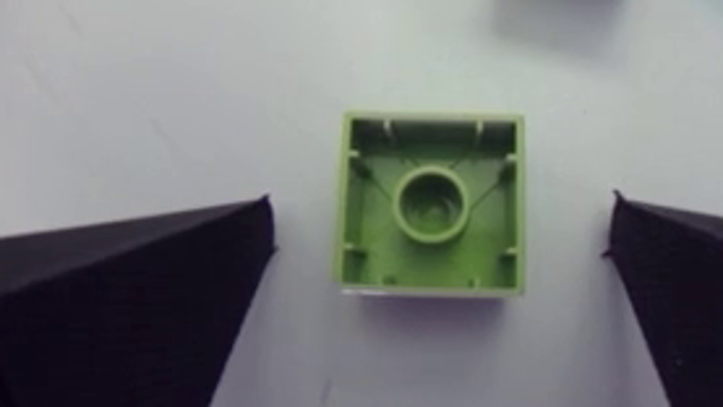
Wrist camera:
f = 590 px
What depth does the camera see the spot at pixel [719, 66] at? (Unit: centimetres) Answer in JSON.
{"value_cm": 11}
How far does the spot at pixel [14, 110] lie from the point of view of this shot? (Unit: centimetres) Answer in JSON.
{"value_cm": 14}
In this photo, does the spot at pixel [465, 103] lie less than 10 cm from the point the shot was taken from? Answer in JSON.
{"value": false}
Which is further into the scene, the spot at pixel [272, 369] or the spot at pixel [173, 353]? Answer in JSON.
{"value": "spot at pixel [272, 369]"}
Could you estimate how far the spot at pixel [304, 293] is from the camera? (Unit: centimetres) Answer in JSON.
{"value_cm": 12}
